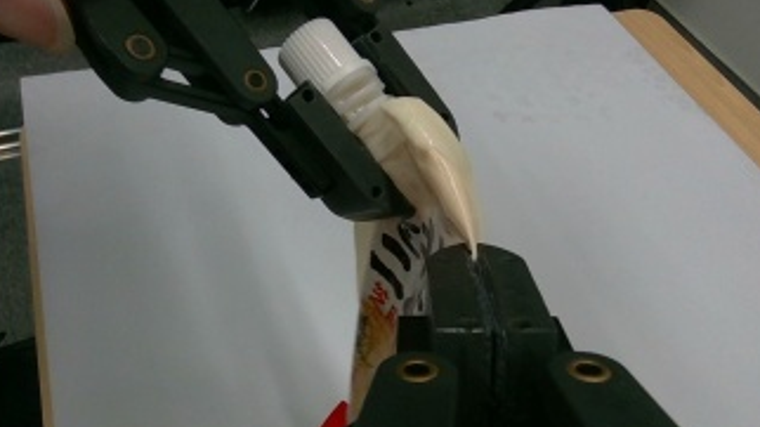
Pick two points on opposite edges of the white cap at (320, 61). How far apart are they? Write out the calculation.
Real size ≈ 1.6 cm
Opposite edges: (296, 84), (345, 40)
Apparent size = √((345 - 296)² + (84 - 40)²) = 66 px
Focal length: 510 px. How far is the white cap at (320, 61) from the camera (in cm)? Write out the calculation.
Distance from the camera = focal length · real size / apparent size = 510 · 1.6 / 66 = 12.4 cm
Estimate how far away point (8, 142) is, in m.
1.105
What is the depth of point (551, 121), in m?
0.406
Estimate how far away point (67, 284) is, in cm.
28.1
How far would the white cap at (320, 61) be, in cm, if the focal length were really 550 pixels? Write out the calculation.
Distance from the camera = focal length · real size / apparent size = 550 · 1.6 / 66 = 13.3 cm
